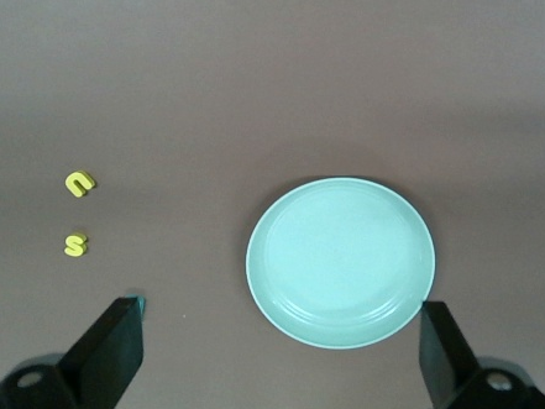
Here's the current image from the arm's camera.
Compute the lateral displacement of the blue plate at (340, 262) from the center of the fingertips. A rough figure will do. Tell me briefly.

From here, 0.04 meters to the right.

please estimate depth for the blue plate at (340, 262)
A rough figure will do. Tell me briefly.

It's about 0.52 meters away.

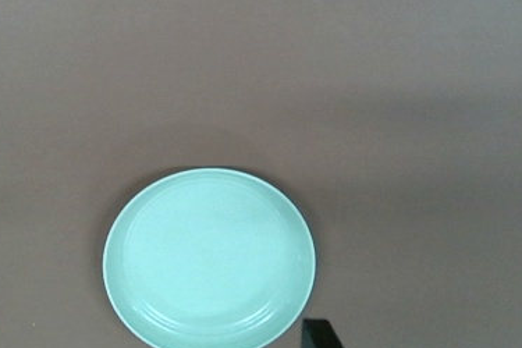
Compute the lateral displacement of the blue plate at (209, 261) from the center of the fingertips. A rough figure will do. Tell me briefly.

From here, 0.04 meters to the right.

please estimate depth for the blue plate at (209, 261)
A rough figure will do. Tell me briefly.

It's about 0.52 meters away.

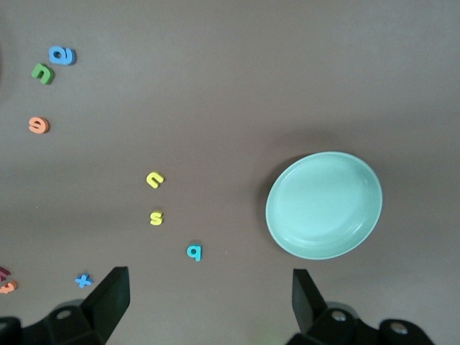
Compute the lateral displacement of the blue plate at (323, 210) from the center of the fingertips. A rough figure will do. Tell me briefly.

From here, 0.18 meters to the right.

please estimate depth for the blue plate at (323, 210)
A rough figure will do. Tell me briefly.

It's about 0.49 meters away.

